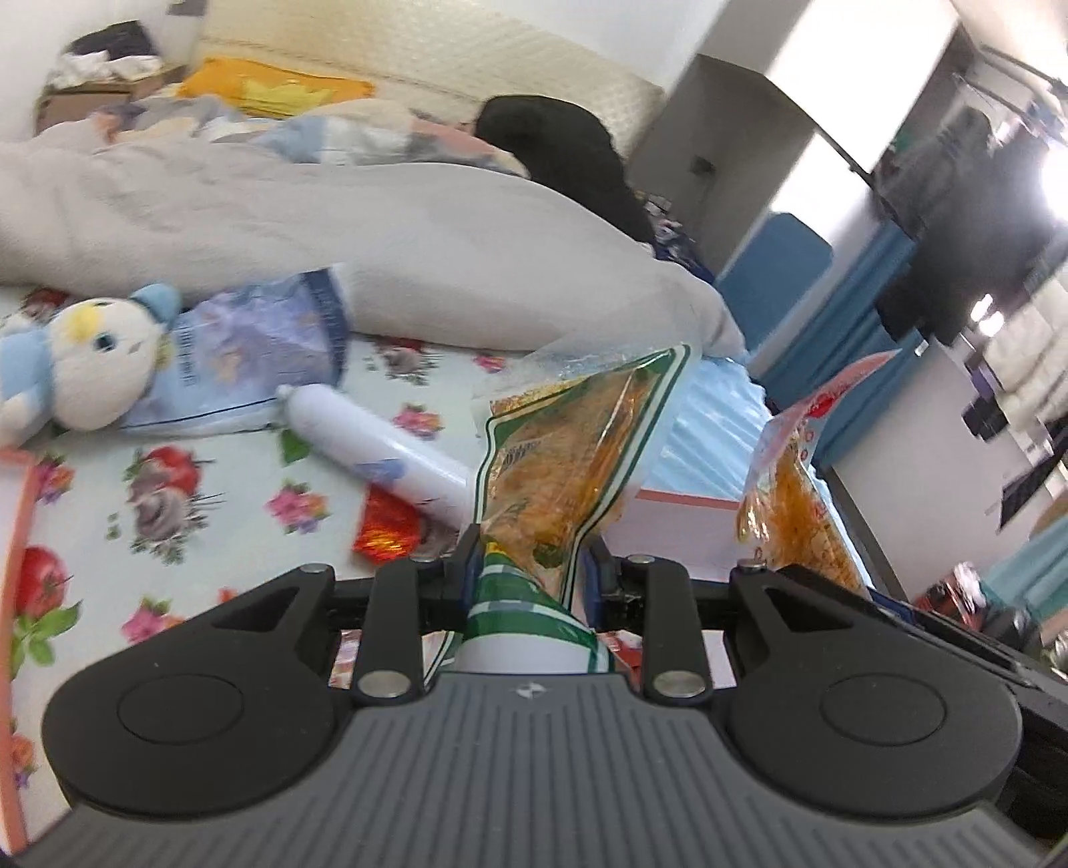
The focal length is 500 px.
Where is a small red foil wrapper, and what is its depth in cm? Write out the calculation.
Location: (391, 530)
Endpoints: (359, 521), (422, 539)
Apparent span = sqrt((422 - 359)**2 + (539 - 521)**2) = 66 px
True span ~ 5.8 cm
Depth = focal length * true span / apparent span = 500 * 5.8 / 66 = 43.9 cm
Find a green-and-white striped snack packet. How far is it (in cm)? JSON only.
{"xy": [568, 447], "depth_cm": 14.0}
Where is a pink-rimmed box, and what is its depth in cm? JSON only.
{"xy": [675, 517], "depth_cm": 49.2}
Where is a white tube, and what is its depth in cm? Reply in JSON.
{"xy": [380, 447], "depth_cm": 44.0}
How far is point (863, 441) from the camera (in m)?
2.079
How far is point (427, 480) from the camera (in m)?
0.441
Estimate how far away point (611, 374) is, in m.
0.143
